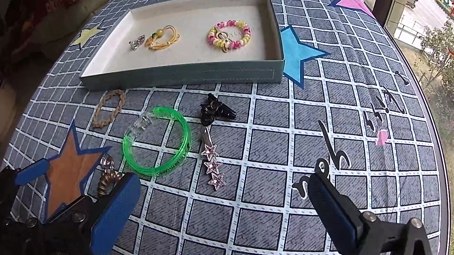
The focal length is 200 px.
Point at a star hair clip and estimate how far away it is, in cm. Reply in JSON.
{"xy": [216, 180], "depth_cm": 17.3}
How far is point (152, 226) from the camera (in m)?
0.158
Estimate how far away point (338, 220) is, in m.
0.066
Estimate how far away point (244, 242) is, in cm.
14.3
